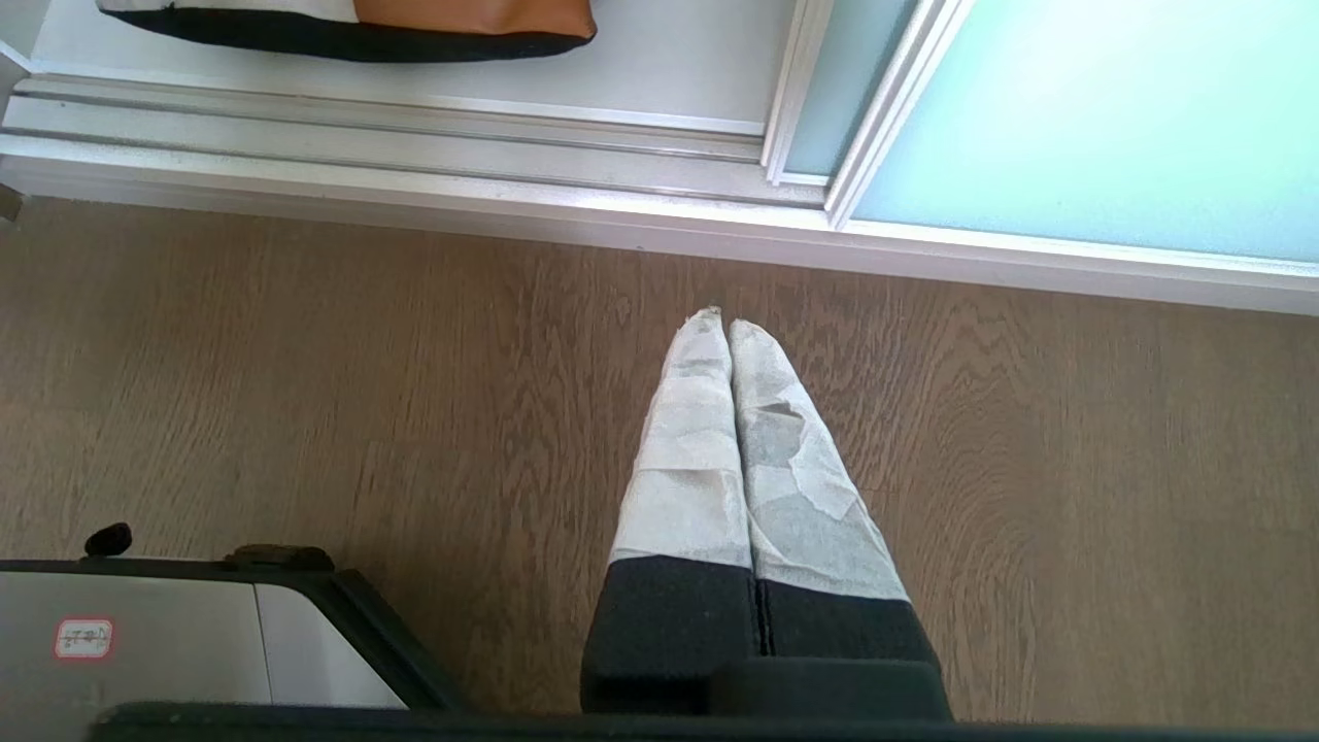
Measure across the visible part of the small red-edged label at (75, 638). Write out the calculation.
True size ≈ 3.2 cm
Edge pixels: (55, 638), (112, 638)
Apparent size = 112 − 55 = 57 px
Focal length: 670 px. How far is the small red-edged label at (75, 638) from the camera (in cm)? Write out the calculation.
Distance = focal length × true size ÷ apparent size = 670 × 3.2 ÷ 57 = 37.6 cm
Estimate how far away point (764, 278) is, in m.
0.662
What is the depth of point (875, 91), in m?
0.460
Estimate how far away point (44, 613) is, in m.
0.363
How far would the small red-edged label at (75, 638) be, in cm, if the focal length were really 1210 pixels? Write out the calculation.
Distance = focal length × true size ÷ apparent size = 1210 × 3.2 ÷ 57 = 67.9 cm
